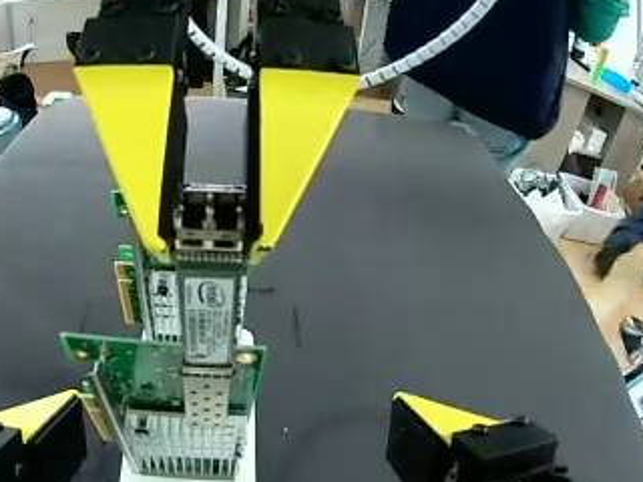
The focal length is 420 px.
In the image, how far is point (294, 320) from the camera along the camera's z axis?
323mm

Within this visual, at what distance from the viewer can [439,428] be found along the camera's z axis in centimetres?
8.5

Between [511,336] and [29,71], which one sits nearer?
[511,336]

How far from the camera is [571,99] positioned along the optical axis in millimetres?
1714

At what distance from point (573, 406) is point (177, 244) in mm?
370

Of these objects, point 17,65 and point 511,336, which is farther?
point 17,65

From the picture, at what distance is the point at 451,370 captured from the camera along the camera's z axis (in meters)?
0.32

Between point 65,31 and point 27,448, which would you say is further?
point 65,31

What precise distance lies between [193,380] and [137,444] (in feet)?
0.23

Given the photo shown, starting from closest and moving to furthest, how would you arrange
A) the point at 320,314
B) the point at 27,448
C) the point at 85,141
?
1. the point at 27,448
2. the point at 320,314
3. the point at 85,141

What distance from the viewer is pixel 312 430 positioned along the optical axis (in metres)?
0.26

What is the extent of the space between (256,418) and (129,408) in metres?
0.13

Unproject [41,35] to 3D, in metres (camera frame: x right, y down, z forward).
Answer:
(-1.952, -1.542, 2.304)

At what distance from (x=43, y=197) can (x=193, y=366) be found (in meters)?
0.36

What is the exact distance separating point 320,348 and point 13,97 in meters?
2.03

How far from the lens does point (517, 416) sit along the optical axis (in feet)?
0.96

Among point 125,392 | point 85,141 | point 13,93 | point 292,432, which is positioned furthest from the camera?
point 13,93

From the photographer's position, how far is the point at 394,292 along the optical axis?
36.8cm

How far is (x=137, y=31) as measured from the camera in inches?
3.68

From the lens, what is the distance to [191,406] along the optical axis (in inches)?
5.34

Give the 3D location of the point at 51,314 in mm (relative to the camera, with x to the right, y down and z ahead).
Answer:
(-204, 57, 272)

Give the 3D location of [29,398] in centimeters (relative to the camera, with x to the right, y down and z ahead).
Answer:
(-19.0, 10.8, 21.8)

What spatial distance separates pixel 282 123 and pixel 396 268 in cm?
30.8
